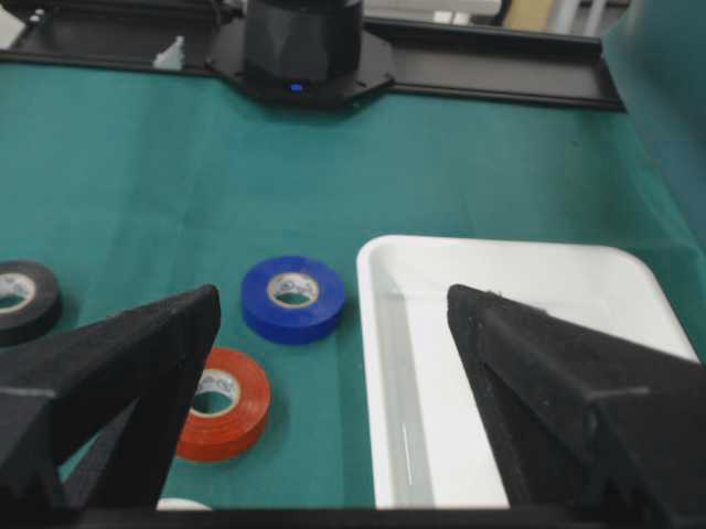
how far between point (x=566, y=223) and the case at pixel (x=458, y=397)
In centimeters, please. Somewhere around 23.6 centimeters.
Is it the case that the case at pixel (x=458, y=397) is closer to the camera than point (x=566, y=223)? yes
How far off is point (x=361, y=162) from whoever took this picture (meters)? Roughly 0.666 meters from the viewpoint.
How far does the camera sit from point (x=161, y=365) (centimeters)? Approximately 12.0 centimeters.
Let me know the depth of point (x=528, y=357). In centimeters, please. The depth is 10.8 centimeters.
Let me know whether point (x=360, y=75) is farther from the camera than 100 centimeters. no
